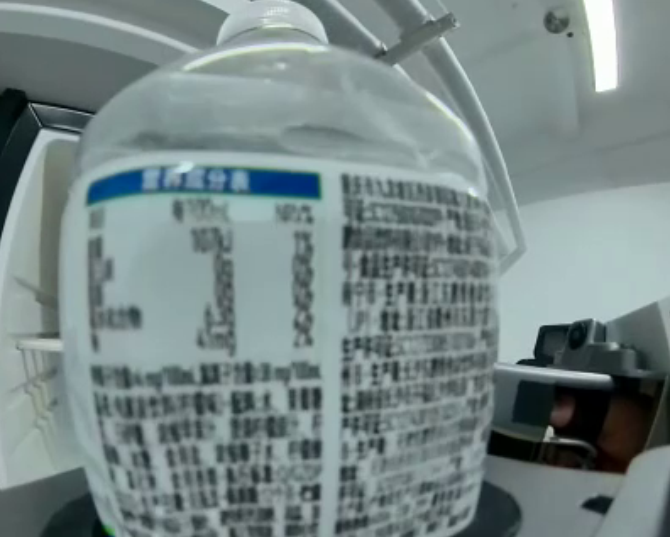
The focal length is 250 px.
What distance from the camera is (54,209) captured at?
14.4 centimetres

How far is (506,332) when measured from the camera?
238.0 cm

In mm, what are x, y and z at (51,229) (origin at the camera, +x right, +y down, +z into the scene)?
(-247, -48, 145)

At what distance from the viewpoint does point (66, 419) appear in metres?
0.172

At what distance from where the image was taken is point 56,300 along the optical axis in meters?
0.176

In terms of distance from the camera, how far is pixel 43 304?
138mm

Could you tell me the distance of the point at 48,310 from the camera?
15.1 cm

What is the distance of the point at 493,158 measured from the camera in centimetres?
130.6

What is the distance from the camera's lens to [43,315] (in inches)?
5.44

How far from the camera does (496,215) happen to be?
2006mm
